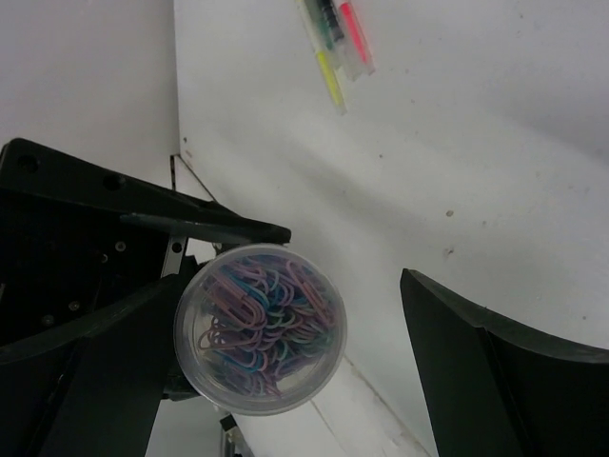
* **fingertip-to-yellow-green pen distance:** 225 mm
